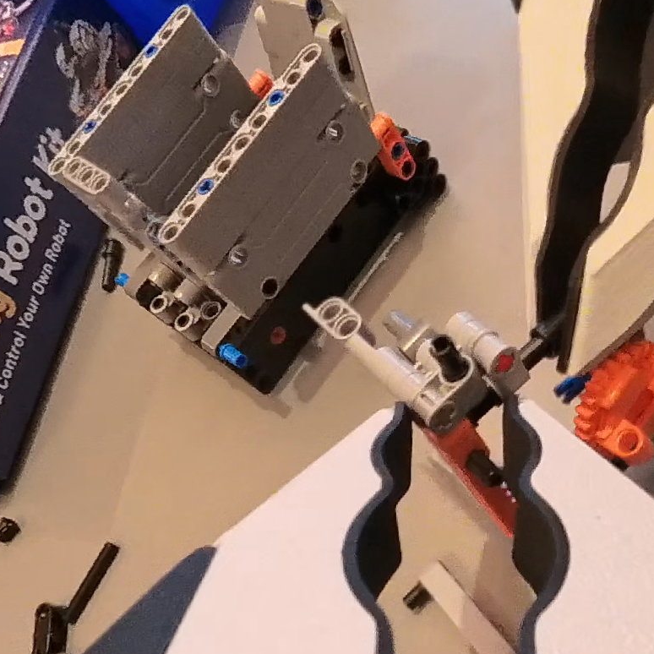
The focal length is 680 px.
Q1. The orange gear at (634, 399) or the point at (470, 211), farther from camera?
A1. The point at (470, 211)

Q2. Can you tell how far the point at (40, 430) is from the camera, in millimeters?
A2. 314 millimeters

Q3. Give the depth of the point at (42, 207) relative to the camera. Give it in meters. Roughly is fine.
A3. 0.33 meters

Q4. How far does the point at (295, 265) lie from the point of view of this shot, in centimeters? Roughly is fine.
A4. 24 centimeters

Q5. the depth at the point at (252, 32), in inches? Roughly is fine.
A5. 15 inches

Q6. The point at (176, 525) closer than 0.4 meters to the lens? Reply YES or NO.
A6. YES

